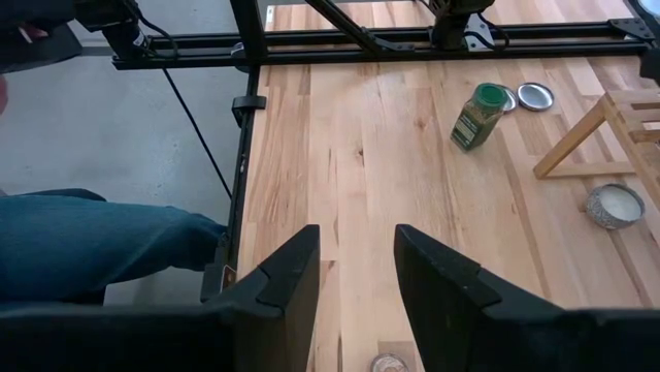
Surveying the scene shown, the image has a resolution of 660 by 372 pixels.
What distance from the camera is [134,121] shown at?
1524 mm

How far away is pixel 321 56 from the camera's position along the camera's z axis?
0.634 meters

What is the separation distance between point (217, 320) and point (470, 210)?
1.664 ft

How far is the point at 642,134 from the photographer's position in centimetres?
34.4

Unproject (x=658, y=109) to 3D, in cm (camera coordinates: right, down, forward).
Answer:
(35.7, -8.2, 36.0)

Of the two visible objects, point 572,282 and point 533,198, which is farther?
point 533,198

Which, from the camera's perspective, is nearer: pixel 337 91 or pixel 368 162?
pixel 368 162

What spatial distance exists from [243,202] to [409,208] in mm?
248

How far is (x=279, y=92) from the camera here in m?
0.611

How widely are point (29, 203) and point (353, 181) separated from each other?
63.1 cm

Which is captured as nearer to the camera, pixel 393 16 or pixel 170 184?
pixel 393 16

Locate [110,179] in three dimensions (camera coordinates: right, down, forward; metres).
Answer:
(-0.896, -0.026, 1.382)

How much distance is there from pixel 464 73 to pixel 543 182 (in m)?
0.242

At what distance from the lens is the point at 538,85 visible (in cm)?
59.3

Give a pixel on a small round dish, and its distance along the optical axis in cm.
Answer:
[616,205], 45.3 cm

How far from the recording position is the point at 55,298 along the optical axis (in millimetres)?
616

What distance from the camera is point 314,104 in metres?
0.595

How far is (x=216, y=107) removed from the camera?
153.3 centimetres
